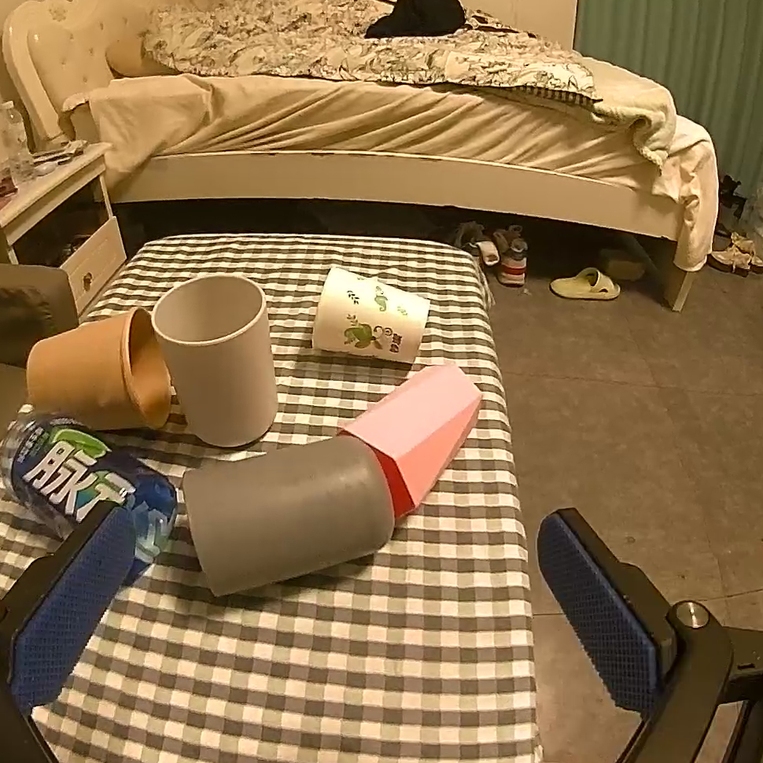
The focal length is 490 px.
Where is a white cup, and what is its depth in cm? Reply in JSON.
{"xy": [210, 323], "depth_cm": 32.0}
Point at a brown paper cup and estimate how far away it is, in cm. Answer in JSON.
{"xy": [101, 373], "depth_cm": 28.9}
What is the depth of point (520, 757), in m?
0.17
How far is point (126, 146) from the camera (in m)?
1.20
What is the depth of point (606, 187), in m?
1.11
